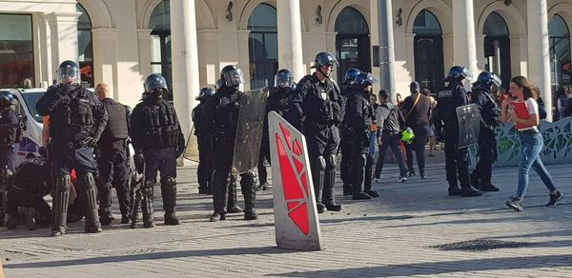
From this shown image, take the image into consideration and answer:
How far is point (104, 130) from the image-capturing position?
12375 mm

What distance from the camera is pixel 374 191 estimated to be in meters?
14.7

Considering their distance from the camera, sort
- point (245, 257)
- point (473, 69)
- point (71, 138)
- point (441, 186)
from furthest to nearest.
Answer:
point (473, 69), point (441, 186), point (71, 138), point (245, 257)

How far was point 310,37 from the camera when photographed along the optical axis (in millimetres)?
31484

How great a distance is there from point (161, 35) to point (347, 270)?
2157 cm

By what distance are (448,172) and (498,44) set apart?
23.7 metres

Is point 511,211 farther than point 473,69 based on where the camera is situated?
No

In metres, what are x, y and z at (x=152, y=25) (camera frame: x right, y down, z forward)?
(-3.69, -3.14, 28.36)

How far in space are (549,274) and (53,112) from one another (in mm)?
6178

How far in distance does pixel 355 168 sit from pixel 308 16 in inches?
715

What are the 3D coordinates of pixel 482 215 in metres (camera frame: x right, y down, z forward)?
(2.22, 0.86, 11.59)

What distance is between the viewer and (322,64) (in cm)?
1241

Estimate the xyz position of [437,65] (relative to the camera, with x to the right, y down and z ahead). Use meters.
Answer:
(5.20, -2.54, 35.44)

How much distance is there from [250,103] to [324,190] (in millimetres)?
1696

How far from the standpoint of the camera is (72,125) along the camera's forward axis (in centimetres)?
1143

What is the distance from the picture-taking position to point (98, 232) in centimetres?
1162

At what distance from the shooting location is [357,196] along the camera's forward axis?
1411 cm

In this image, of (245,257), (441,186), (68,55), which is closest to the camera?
(245,257)

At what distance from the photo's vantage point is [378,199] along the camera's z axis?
46.4 feet

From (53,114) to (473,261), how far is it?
17.6 feet

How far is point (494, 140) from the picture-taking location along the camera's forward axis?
573 inches

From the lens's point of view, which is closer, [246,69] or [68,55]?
[68,55]

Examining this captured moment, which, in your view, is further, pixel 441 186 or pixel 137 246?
pixel 441 186
